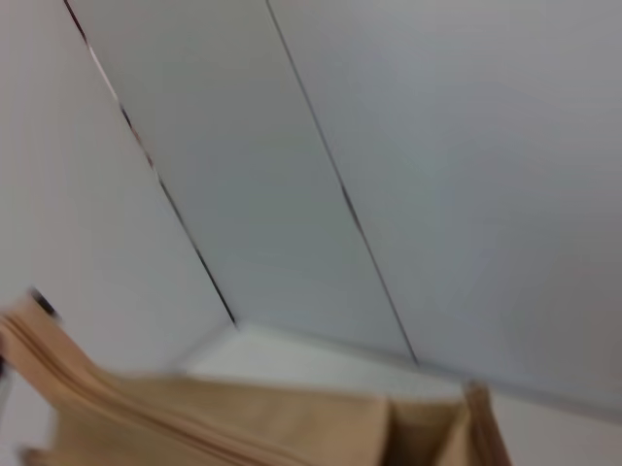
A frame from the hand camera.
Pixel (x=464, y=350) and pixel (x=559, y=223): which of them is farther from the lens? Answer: Pixel (x=464, y=350)
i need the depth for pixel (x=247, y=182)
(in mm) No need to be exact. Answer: Roughly 726 mm
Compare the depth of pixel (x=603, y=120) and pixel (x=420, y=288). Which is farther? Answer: Pixel (x=420, y=288)
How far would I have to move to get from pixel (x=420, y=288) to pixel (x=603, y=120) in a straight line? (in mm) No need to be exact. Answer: Roughly 260 mm
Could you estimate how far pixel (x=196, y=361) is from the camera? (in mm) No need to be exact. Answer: Roughly 863 mm
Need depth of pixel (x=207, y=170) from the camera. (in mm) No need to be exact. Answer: Roughly 783 mm
